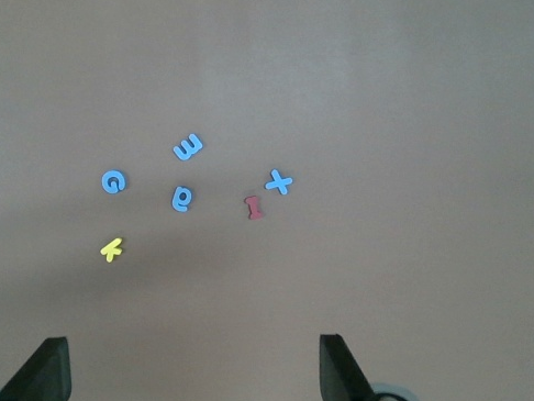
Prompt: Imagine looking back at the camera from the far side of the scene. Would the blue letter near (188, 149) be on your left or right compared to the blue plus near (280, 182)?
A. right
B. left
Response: A

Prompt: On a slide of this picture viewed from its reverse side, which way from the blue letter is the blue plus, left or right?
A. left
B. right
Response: A

